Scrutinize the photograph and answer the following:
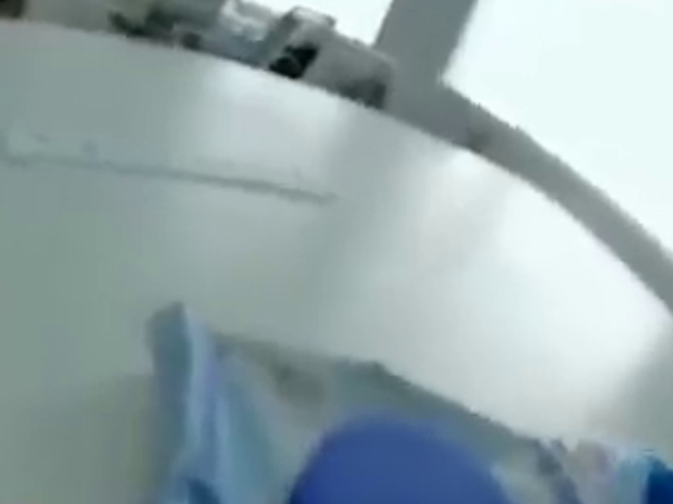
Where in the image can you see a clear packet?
(222, 481)

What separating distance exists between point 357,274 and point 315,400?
0.526 feet

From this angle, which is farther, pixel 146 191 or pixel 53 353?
pixel 146 191

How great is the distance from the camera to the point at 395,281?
0.359 meters

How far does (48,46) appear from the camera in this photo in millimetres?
553

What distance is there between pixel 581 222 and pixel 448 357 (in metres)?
2.201

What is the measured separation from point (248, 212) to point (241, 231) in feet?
0.113

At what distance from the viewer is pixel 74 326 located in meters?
0.172

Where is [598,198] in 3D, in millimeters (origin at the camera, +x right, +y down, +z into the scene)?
(1246, -286, 2146)

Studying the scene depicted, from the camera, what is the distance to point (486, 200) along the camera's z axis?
2.899 ft

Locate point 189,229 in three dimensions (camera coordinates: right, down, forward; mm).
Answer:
(-83, -14, 280)

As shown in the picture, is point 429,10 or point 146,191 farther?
point 429,10

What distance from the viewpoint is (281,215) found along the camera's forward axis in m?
0.363

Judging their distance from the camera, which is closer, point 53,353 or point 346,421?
point 53,353

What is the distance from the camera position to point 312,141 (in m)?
0.616

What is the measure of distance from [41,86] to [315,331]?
0.356 m

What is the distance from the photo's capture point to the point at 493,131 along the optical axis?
8.268ft

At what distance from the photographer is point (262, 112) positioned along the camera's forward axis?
0.637 m
